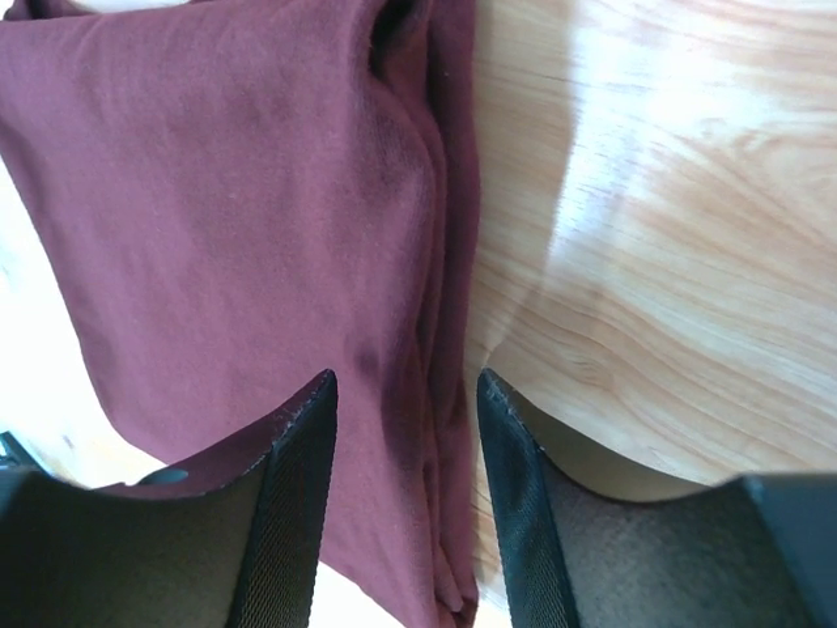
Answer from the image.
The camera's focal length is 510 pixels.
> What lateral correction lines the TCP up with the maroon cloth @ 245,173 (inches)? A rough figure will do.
It's 2 in left.
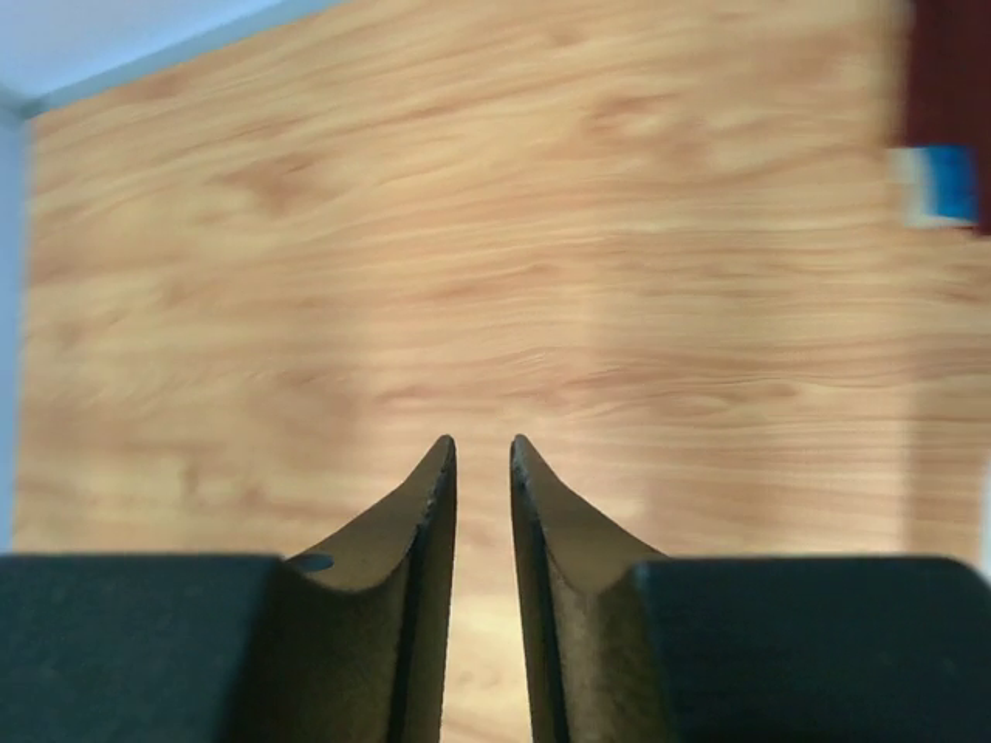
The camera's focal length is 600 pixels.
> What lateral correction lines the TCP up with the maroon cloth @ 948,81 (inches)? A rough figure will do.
It's 9 in right.
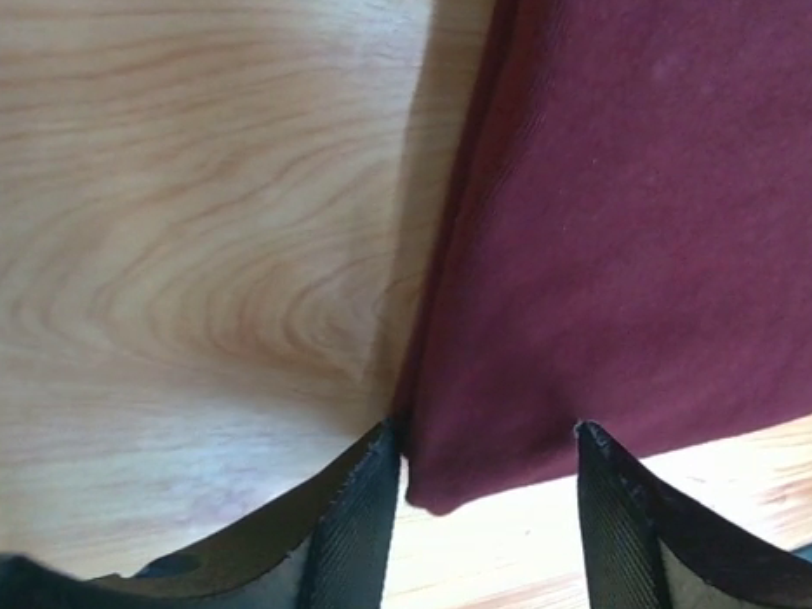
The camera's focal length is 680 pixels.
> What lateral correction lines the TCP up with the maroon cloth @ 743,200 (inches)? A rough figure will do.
It's 2 in right.
